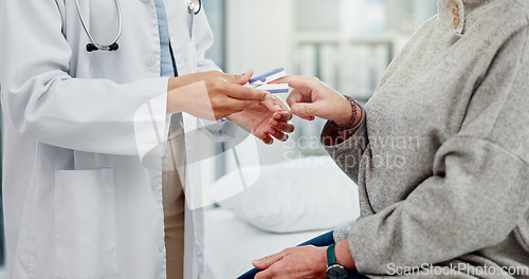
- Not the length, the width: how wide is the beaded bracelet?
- Just about 0.06 metres.
